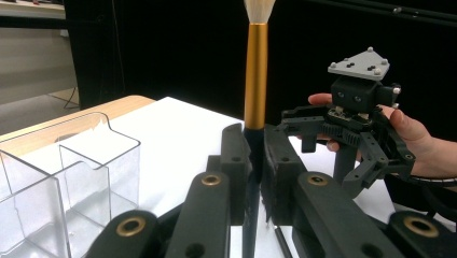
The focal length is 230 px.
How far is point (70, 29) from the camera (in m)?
1.07
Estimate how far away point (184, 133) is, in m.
0.44
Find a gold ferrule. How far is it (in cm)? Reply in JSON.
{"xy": [258, 38], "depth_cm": 8.5}
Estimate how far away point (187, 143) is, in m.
0.41
